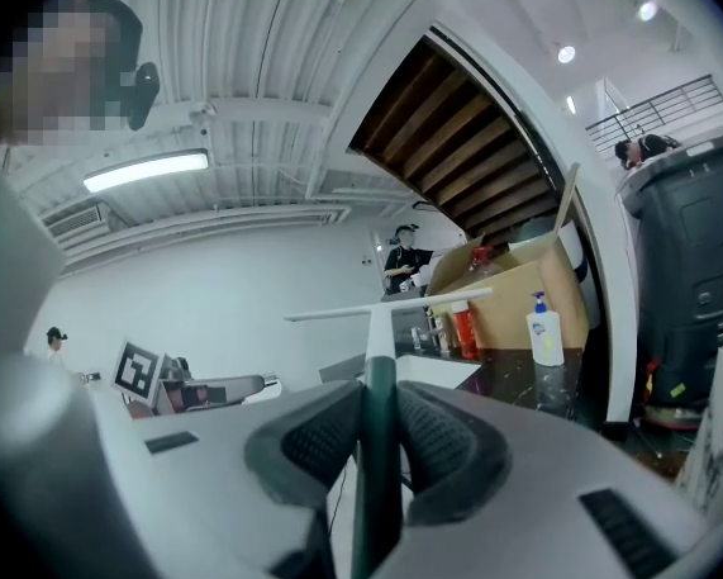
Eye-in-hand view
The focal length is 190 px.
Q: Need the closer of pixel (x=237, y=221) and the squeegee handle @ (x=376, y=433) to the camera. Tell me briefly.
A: I'd say the squeegee handle @ (x=376, y=433).
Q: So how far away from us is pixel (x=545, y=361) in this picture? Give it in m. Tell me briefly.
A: 0.36 meters or so.
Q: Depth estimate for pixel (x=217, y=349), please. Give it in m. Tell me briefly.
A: It's about 2.08 meters away.
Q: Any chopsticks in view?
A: no
